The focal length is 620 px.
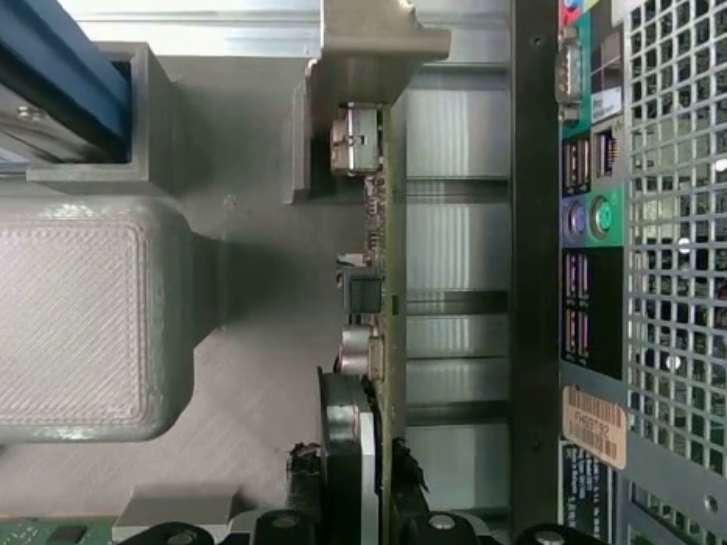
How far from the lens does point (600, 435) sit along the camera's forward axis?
0.185 meters

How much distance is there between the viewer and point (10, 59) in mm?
100

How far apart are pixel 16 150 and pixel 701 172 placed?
0.538 feet

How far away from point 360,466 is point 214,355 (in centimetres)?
8.9

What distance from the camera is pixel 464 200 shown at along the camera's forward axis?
0.222 meters

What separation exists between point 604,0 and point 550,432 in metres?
0.135

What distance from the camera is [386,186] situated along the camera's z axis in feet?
0.442

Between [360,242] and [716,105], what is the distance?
0.362 feet

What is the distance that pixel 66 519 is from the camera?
0.199 meters

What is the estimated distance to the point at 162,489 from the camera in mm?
203

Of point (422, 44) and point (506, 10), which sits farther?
point (506, 10)

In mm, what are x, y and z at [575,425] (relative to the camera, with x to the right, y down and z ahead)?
(67, 49, 199)

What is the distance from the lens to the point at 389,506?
131 mm

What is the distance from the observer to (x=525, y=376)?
0.686 ft

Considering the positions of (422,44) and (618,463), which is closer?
(422,44)

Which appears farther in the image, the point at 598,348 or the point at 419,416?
the point at 419,416

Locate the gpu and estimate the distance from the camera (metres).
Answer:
(371, 377), 0.146 metres

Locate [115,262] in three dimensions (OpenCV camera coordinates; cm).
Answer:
(-2.8, -0.1, 6.7)
